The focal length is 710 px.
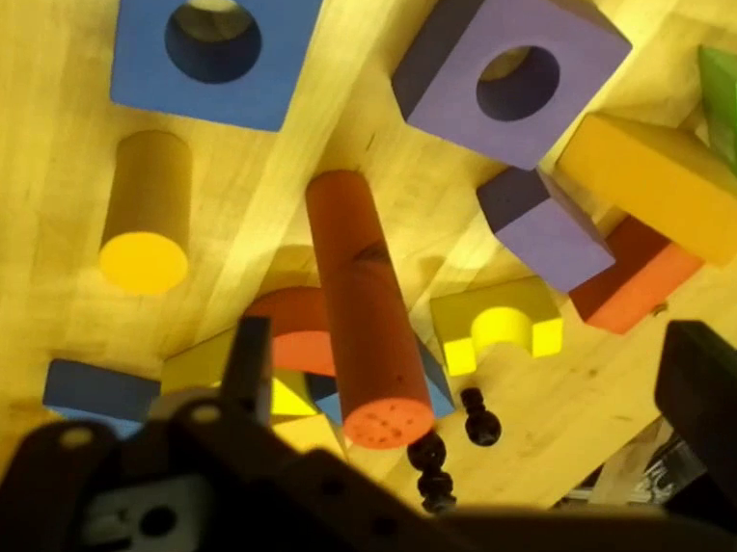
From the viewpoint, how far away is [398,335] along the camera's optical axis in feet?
0.97

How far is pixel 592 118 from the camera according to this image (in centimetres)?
37.3

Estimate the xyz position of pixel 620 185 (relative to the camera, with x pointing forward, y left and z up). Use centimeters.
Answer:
(38.1, -13.3, 4.8)

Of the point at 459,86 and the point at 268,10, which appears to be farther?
the point at 459,86

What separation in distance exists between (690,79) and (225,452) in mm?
354

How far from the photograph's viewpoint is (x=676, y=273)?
0.43 m

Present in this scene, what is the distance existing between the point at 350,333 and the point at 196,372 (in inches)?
7.31

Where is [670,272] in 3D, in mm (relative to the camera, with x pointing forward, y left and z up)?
(428, -179, 2)

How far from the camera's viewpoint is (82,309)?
42.3cm

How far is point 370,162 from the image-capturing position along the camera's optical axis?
0.38 meters

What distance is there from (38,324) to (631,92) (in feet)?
1.20

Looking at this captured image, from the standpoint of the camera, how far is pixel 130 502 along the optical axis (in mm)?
107

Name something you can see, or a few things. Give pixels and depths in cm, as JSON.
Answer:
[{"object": "pillar", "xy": [368, 309], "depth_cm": 30.4}]

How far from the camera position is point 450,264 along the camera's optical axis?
1.467ft

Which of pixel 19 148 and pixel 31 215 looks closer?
pixel 19 148

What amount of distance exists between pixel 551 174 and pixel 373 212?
0.372ft

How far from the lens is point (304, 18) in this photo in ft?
0.91

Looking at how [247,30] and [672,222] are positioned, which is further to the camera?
[672,222]
